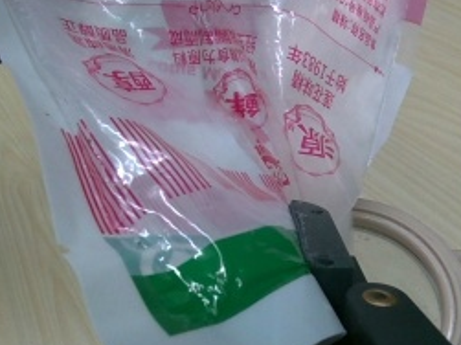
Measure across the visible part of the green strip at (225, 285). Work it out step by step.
Physical span ≈ 1.3 cm
Edge pixels: (209, 246), (237, 312)
Apparent span = sqrt((237 - 209)^2 + (312 - 246)^2) = 72 px
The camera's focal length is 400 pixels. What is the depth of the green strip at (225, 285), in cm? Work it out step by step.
Distance = focal length * physical span / apparent span = 400 * 1.3 / 72 = 7.2 cm
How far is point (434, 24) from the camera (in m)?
0.38
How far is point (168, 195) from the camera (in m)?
0.08
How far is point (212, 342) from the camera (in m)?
0.06
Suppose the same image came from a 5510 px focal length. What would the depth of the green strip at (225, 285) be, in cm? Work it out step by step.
Distance = focal length * physical span / apparent span = 5510 * 1.3 / 72 = 99.5 cm
